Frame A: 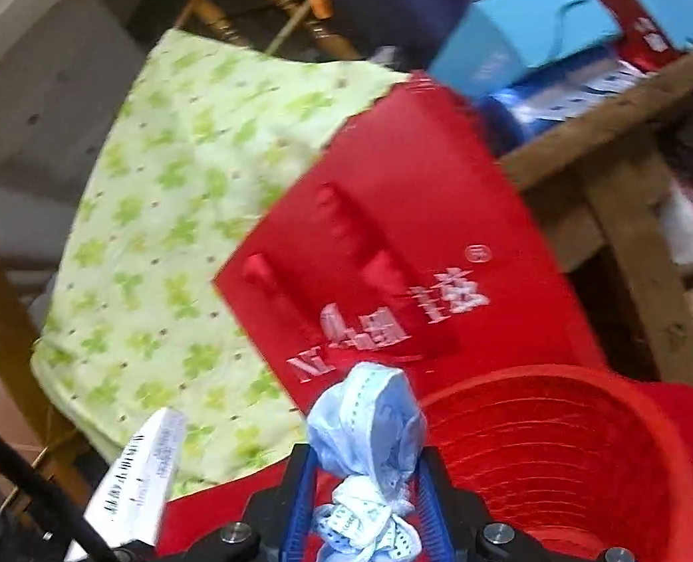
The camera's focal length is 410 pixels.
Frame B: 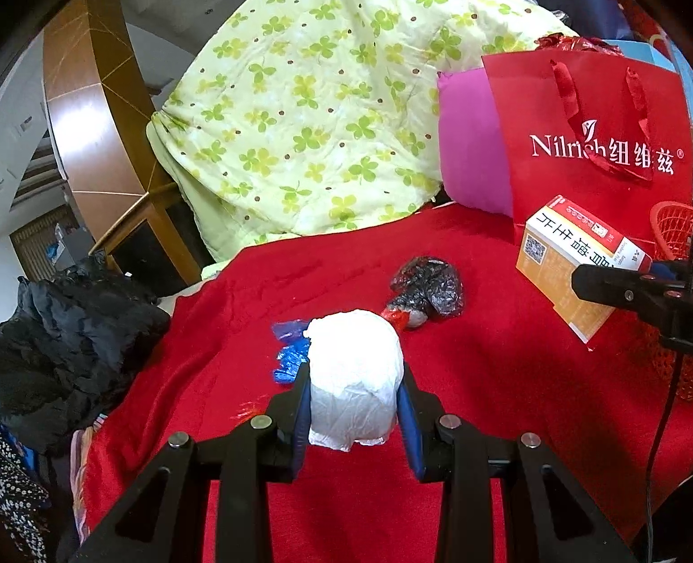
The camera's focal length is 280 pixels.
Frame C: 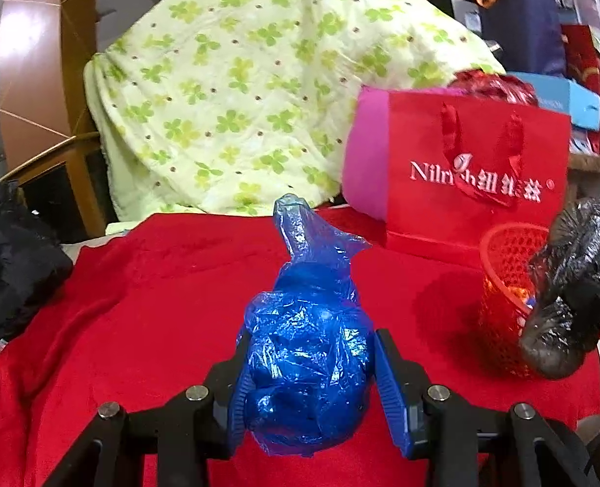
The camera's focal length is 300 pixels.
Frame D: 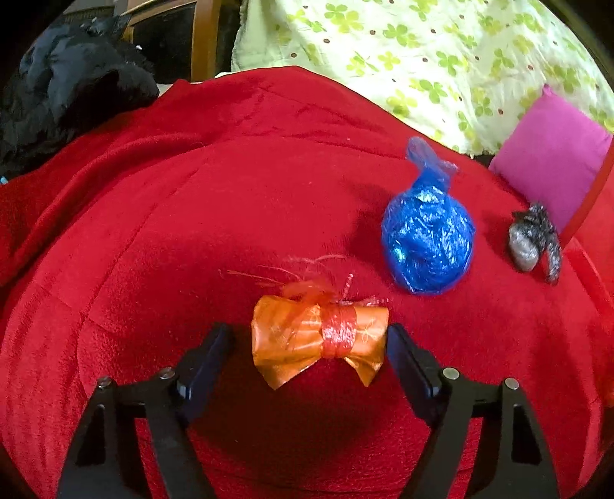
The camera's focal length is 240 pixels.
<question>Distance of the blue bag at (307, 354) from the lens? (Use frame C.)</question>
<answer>96mm</answer>
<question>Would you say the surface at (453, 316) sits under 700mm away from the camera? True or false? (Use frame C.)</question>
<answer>True</answer>
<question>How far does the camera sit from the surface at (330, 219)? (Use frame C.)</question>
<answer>845mm</answer>
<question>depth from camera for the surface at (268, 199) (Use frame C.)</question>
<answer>1016mm</answer>
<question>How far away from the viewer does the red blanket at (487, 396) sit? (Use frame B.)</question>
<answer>237mm</answer>
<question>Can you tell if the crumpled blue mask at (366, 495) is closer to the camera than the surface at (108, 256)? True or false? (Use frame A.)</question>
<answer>True</answer>
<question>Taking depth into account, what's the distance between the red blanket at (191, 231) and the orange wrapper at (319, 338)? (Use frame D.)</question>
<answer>122mm</answer>
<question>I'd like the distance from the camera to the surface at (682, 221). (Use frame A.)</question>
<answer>473mm</answer>
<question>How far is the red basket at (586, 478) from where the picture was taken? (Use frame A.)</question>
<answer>191mm</answer>
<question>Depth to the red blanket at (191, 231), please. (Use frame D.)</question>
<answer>159mm</answer>
